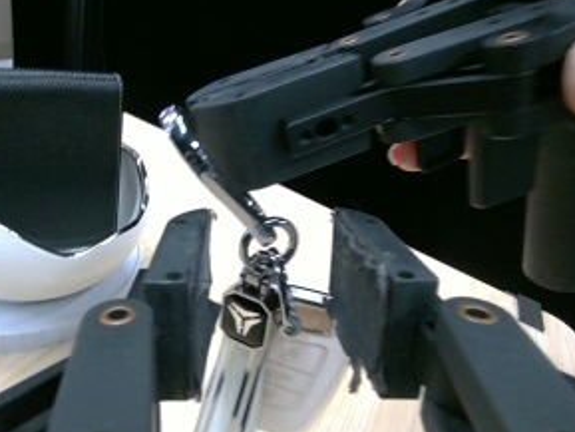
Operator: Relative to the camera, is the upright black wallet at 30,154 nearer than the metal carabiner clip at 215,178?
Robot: No.
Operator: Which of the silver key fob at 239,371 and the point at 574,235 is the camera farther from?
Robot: The point at 574,235.
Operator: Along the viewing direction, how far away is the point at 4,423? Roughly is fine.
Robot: 0.06 meters.
